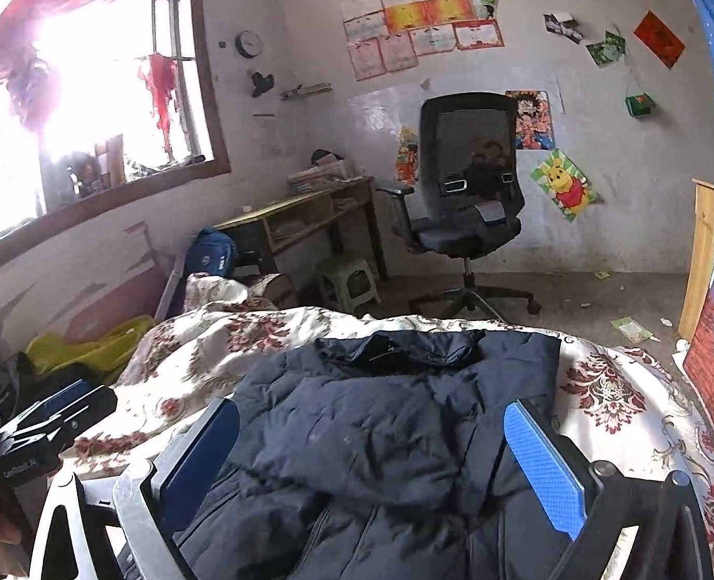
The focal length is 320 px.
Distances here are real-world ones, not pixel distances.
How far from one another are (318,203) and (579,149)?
1500mm

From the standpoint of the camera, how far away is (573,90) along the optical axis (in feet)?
3.992

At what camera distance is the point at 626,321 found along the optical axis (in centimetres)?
111.1

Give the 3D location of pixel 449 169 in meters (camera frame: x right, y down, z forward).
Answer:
(0.310, -0.416, 0.997)

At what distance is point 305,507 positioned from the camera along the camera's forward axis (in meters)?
0.301

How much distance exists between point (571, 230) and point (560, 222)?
88 mm

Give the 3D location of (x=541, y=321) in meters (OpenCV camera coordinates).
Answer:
(0.877, 0.139, 1.325)

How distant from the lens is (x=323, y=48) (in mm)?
1642

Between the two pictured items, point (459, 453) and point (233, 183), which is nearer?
point (459, 453)

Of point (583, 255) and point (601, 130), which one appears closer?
point (601, 130)

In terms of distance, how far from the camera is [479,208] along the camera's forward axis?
1.037m

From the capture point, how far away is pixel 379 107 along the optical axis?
5.656 feet

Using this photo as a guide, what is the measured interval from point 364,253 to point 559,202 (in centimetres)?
132.2

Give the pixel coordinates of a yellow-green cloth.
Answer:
(88, 349)

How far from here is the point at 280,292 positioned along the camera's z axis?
101.9 cm

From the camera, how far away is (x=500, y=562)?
19.3 cm

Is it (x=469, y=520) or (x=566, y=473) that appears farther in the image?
(x=469, y=520)

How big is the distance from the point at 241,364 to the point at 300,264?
130.5 cm
